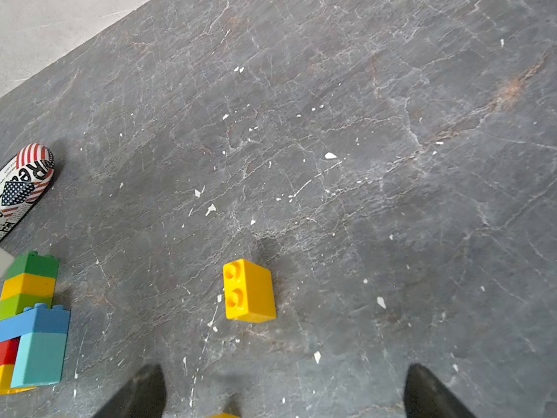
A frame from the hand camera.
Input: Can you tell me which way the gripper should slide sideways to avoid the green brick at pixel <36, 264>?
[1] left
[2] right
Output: 2
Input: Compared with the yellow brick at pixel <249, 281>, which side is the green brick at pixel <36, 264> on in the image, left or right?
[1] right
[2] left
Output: 2
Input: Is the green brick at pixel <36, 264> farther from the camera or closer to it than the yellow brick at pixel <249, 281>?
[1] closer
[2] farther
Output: 2
